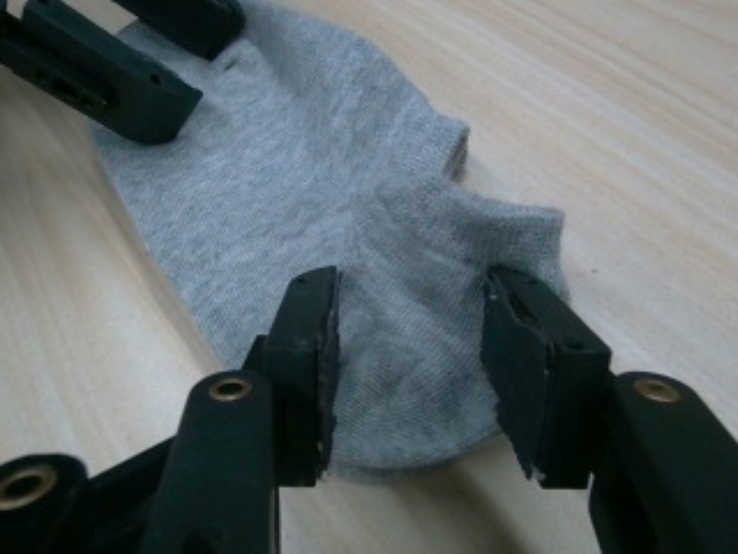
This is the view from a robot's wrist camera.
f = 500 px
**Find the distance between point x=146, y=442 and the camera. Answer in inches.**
4.6 in

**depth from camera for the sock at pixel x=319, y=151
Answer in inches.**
4.7 in

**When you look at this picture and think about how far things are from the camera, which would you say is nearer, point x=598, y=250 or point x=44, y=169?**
point x=598, y=250

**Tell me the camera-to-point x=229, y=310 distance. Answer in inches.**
4.0 in

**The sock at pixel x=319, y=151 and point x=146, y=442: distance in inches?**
3.1 in

